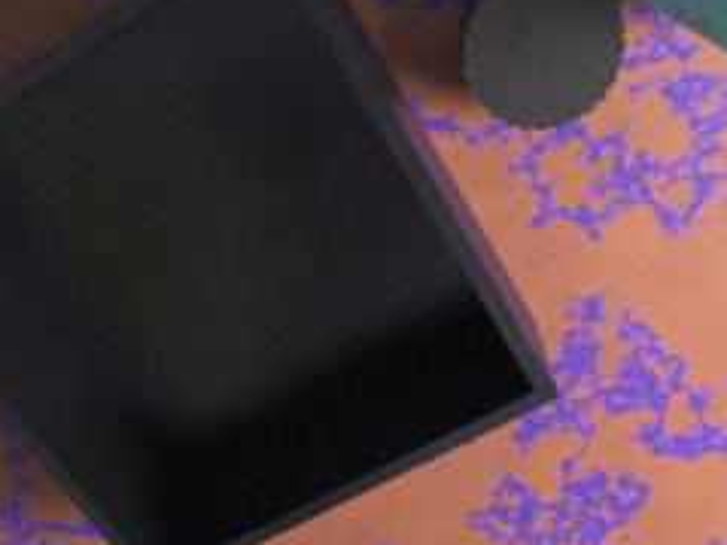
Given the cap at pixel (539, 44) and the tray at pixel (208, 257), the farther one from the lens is the tray.
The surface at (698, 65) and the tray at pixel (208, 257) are 0.145 metres apart.
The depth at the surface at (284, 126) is 0.288 metres.
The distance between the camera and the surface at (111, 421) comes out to 0.316 metres.
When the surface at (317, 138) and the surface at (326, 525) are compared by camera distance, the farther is the surface at (326, 525).
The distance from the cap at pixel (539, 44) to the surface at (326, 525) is 0.172 metres.
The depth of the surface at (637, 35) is 0.282 metres.
